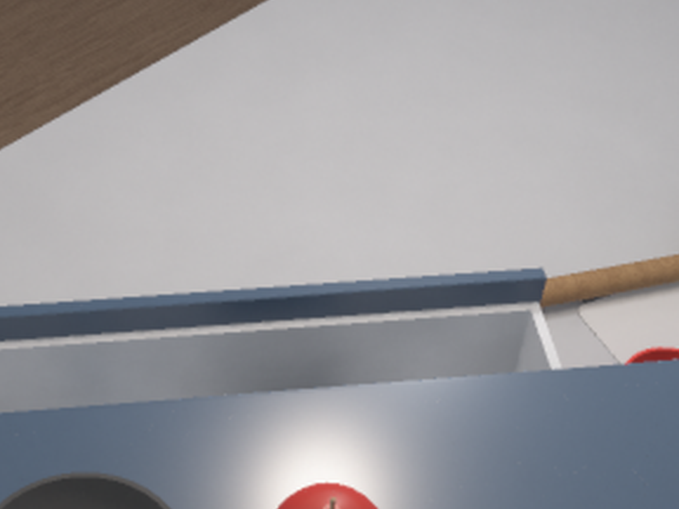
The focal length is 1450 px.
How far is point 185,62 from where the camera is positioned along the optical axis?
151.8 centimetres

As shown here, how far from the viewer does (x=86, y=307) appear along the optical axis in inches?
41.79

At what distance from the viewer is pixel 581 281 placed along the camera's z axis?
1293mm

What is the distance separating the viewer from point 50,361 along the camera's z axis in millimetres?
1079

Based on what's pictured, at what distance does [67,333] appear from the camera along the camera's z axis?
1.072 meters

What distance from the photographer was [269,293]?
1086 millimetres

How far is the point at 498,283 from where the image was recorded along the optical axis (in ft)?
3.659

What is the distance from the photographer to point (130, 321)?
1.075m
